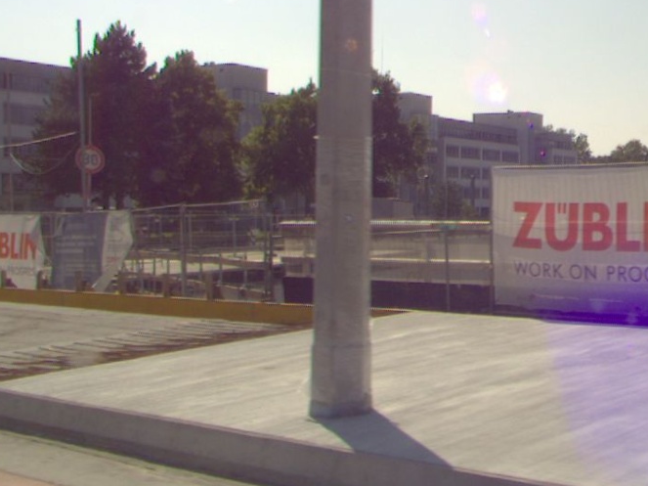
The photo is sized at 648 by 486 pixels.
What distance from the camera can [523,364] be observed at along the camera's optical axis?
805cm

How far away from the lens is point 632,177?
10786 mm

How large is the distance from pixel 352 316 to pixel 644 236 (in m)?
5.38

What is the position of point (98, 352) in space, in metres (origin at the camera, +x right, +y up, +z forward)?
(-2.34, -1.13, 11.39)

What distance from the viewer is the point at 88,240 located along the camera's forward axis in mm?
21659

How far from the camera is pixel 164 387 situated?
322 inches

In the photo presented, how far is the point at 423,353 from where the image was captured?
905 centimetres

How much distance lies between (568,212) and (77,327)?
23.2 ft

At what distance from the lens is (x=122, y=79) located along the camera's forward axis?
72537 millimetres

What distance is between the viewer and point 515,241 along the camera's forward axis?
476 inches

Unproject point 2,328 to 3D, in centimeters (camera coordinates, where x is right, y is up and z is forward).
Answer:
(-428, -112, 1487)

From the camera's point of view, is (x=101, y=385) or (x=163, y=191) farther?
(x=163, y=191)

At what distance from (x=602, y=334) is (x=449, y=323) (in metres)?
2.10

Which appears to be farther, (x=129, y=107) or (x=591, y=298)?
(x=129, y=107)

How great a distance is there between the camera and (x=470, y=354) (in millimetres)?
8823

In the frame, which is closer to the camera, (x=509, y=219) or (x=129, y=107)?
(x=509, y=219)

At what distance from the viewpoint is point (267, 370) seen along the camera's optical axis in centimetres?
870

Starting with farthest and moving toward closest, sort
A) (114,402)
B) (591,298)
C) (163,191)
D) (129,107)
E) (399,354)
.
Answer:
(163,191) → (129,107) → (591,298) → (399,354) → (114,402)

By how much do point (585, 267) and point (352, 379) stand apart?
550cm

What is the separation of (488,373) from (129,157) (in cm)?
7290

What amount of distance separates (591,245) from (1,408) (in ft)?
20.8

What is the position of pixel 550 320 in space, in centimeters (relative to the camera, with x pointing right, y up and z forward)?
(266, -89, 1114)

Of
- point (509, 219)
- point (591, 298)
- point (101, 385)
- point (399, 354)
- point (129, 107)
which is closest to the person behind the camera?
point (101, 385)
